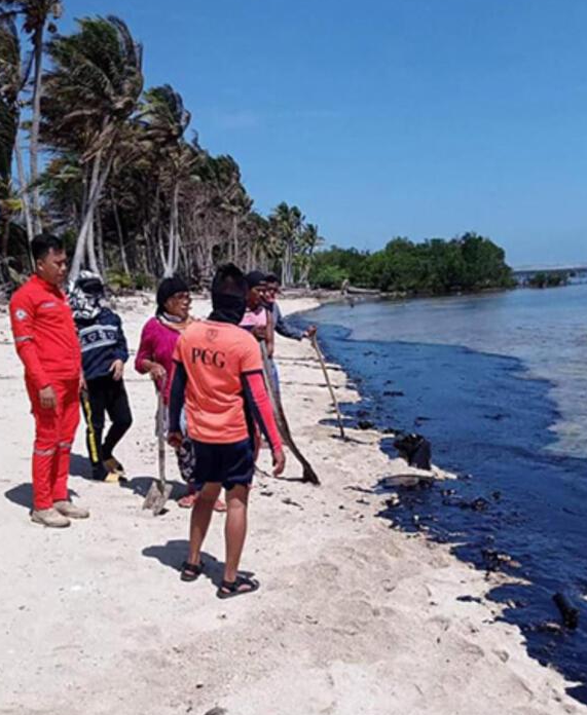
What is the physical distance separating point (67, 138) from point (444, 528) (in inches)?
1188

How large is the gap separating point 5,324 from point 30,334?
16.1 metres

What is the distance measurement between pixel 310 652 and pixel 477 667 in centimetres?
96

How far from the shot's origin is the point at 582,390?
54.9 feet

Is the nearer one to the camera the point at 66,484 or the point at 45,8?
the point at 66,484

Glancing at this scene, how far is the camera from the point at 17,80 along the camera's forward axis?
3195cm

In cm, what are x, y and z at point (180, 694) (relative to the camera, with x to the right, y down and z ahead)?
(-53, 158, 330)

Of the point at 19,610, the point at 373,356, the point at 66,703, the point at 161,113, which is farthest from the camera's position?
the point at 161,113

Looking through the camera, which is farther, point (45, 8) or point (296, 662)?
point (45, 8)

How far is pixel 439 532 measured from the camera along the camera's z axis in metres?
6.62

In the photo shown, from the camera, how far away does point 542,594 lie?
210 inches

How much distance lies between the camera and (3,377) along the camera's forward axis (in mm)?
12007

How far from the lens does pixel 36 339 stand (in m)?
5.17

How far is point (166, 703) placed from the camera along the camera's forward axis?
3231mm

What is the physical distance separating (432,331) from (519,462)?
28445 millimetres

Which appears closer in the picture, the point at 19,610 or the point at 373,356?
the point at 19,610

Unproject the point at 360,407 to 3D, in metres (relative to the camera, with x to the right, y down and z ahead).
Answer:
(1.32, 0.99, 14.26)

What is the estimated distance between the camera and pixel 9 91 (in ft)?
106

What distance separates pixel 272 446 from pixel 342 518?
2552mm

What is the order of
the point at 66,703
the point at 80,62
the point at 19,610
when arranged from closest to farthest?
the point at 66,703 → the point at 19,610 → the point at 80,62

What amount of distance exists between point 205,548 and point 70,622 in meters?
1.42

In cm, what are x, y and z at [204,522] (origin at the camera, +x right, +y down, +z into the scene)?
(-55, 103, 444)

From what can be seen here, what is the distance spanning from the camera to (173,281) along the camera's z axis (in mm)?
5939
